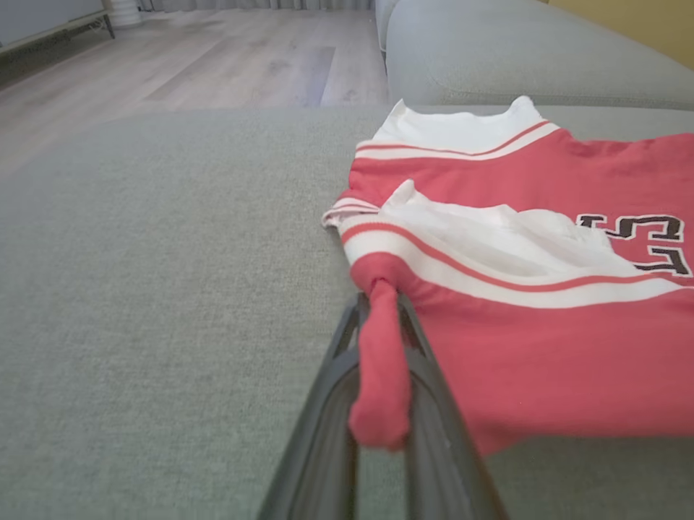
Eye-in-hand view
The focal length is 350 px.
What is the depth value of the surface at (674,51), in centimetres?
70.2 cm

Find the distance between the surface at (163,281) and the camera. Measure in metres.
0.194 m

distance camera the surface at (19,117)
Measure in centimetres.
141.8 cm

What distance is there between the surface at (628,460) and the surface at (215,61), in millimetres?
2244 mm

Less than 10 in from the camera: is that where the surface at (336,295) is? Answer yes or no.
yes

